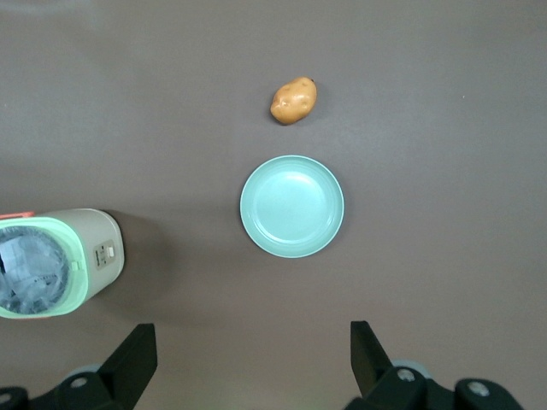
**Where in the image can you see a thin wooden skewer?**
There isn't a thin wooden skewer in this view.

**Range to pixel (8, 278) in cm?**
Somewhere near 49.4 cm.

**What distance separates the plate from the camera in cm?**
It's roughly 64.7 cm from the lens.

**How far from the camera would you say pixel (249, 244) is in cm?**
Depth: 66.7 cm.

